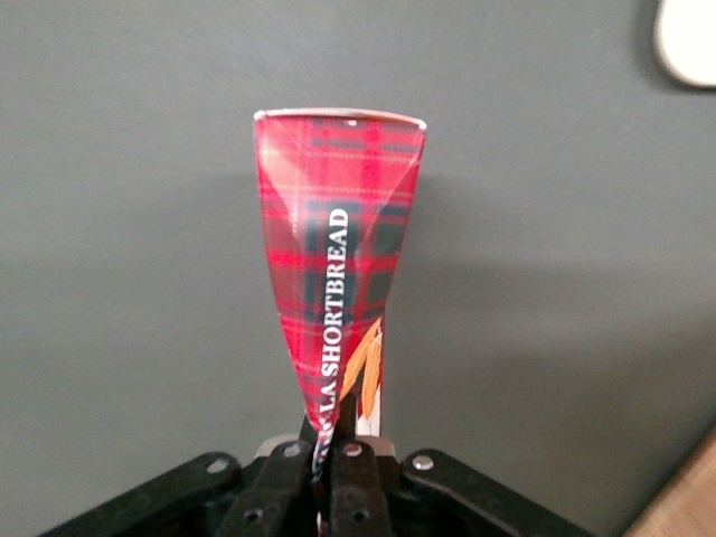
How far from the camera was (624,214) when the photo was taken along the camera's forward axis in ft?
0.938

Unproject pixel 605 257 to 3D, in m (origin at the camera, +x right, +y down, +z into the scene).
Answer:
(0.166, -0.011, 0.294)

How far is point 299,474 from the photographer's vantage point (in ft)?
0.344

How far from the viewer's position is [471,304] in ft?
0.995

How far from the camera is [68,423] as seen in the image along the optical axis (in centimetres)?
33.3

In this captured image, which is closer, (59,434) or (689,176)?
(689,176)

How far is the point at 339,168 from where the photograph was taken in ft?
0.338

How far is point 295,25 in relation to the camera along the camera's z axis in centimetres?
25.9

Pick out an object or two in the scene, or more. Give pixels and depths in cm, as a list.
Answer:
- tray (688,45): 25.6 cm

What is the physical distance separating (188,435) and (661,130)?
39.4 cm

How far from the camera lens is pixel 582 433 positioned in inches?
12.93

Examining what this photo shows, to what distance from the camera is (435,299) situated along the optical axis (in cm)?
30.3

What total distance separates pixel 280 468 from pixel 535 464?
29.4cm

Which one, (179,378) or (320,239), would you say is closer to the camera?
(320,239)

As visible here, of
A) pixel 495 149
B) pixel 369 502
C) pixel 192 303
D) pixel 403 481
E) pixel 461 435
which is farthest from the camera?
pixel 461 435

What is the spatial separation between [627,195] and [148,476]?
410 millimetres

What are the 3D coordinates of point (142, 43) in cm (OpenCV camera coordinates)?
(-13.3, -14.1, 26.3)

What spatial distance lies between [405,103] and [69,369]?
1.006ft
